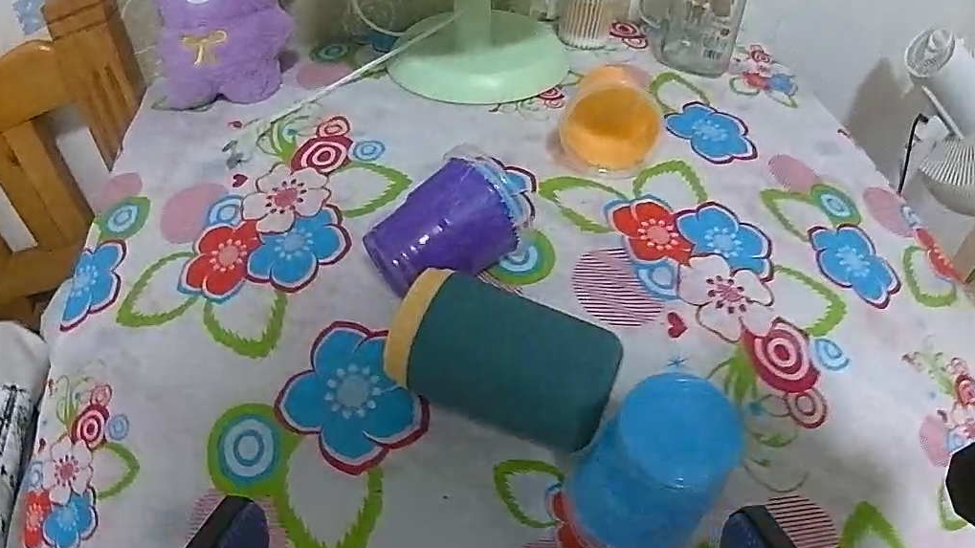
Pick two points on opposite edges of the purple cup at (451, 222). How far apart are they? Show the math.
True size: about 6.4 cm
Opposite edges: (419, 184), (489, 267)
Size in the image = sqrt((489 - 419)^2 + (267 - 184)^2) = 109 px
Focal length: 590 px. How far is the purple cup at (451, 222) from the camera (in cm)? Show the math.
Distance from the camera = focal length * true size / size in the image = 590 * 6.4 / 109 = 34.6 cm
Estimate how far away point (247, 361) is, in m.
0.332
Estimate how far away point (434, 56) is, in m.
0.499
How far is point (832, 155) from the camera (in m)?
0.474
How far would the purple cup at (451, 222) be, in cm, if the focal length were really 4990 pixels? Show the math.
Distance from the camera = focal length * true size / size in the image = 4990 * 6.4 / 109 = 293.0 cm
